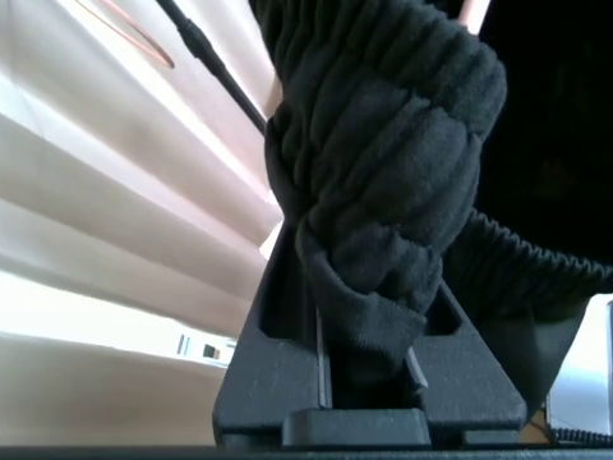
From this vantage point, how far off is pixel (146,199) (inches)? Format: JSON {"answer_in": 32.2}
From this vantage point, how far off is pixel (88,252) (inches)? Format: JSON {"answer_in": 27.9}
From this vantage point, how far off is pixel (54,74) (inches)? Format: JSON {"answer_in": 25.3}
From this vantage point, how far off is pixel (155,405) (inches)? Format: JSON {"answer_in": 32.6}
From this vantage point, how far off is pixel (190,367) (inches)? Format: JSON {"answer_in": 36.1}
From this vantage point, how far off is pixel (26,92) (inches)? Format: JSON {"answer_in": 24.0}
